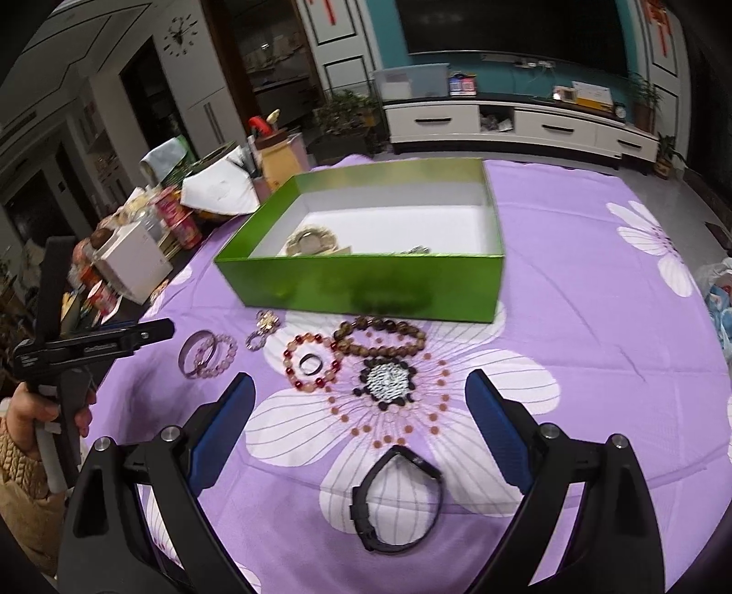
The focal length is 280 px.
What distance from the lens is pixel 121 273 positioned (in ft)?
1.154

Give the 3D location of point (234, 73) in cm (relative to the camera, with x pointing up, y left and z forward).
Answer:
(208.2, 119.2, 179.8)

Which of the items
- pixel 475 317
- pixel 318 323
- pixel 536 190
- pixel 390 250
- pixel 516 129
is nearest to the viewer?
pixel 475 317

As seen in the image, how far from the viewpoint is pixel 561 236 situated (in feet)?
0.917

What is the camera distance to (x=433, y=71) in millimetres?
1254

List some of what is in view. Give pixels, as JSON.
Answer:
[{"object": "black band", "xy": [398, 498]}]

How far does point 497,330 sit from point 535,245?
0.448 ft

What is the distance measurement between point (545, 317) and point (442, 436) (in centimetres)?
14.1

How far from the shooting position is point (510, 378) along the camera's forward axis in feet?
0.619

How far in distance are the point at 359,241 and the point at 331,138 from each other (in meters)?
1.659

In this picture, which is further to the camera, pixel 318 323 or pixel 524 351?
pixel 318 323

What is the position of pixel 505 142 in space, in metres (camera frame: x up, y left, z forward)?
(1.000, -0.930, 1.455)

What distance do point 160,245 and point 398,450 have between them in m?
0.582

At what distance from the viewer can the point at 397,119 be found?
1554 millimetres

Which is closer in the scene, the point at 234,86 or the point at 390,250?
the point at 390,250

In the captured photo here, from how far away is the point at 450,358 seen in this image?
21.5cm

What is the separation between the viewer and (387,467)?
6.55 inches

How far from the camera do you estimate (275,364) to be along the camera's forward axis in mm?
249
